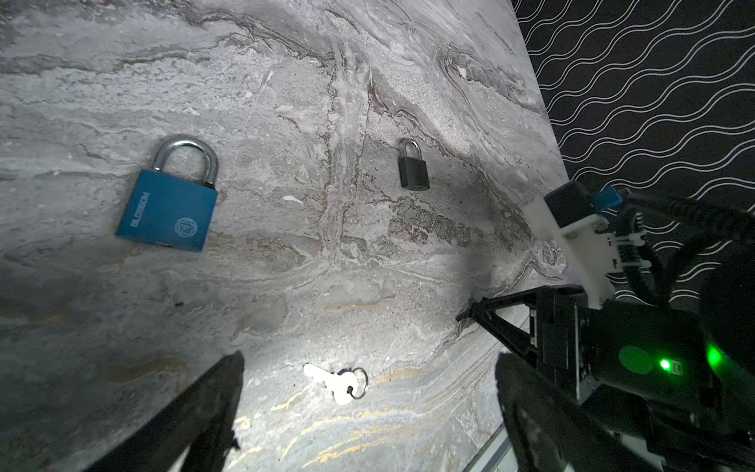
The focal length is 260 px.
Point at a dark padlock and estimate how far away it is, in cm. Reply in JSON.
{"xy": [413, 168], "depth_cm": 26.5}
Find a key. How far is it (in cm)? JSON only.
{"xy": [336, 382], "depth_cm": 18.4}
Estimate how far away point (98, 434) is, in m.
0.12
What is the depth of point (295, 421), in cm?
16.5
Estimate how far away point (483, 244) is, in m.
0.32
